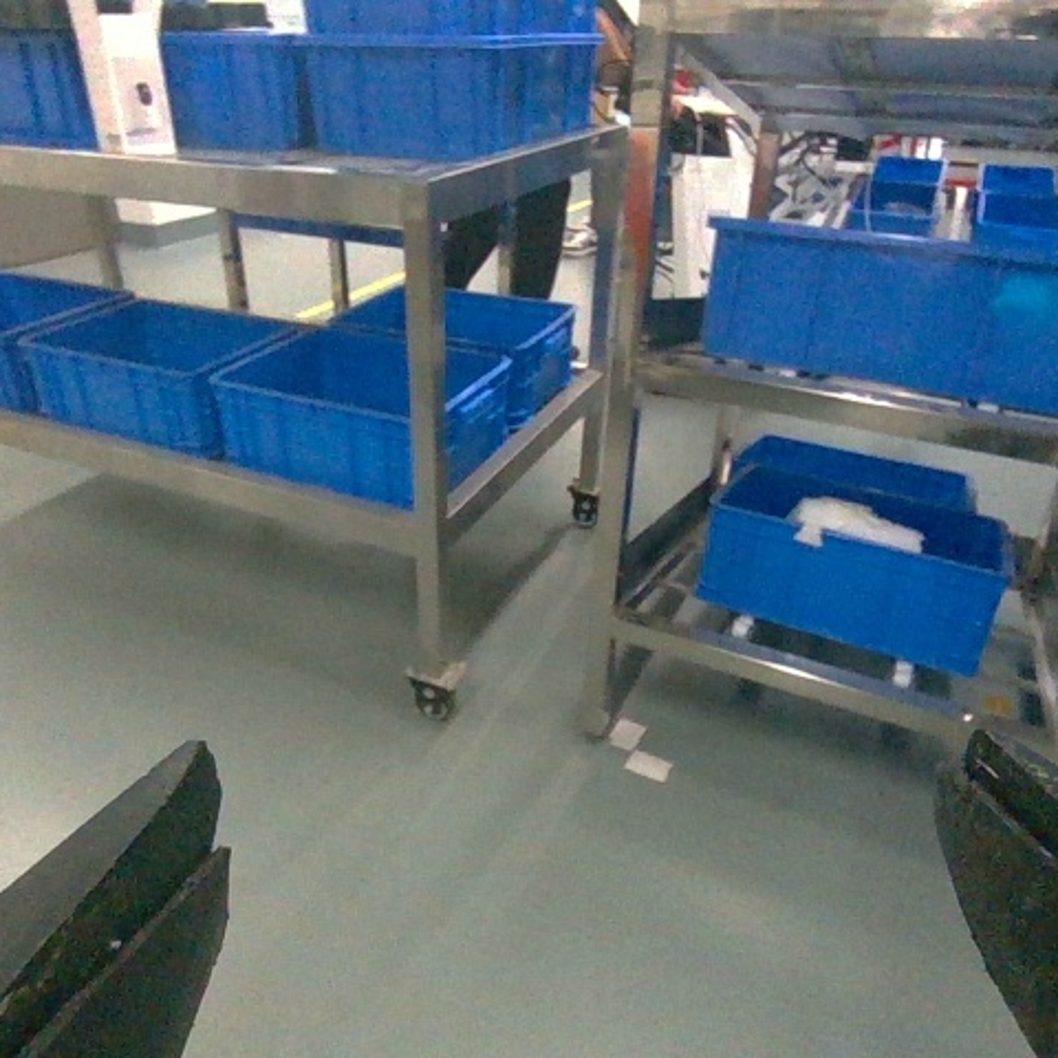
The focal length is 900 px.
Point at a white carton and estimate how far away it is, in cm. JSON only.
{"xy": [122, 73], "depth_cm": 136.1}
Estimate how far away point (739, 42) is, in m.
0.996
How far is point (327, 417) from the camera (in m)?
1.438
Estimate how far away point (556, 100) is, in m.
1.469
